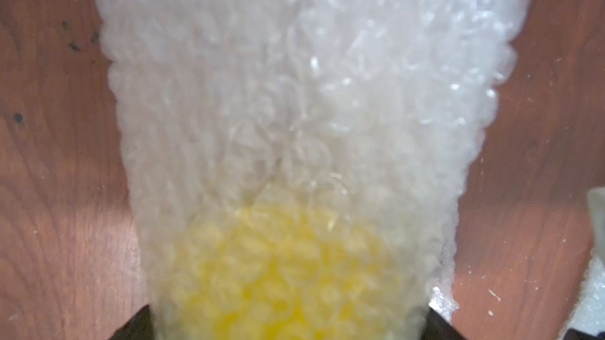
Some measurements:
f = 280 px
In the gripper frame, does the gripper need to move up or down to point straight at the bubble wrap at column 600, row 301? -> down
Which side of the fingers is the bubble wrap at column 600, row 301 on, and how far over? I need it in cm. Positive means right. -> +27.0
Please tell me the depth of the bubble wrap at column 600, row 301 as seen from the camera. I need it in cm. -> 24.4
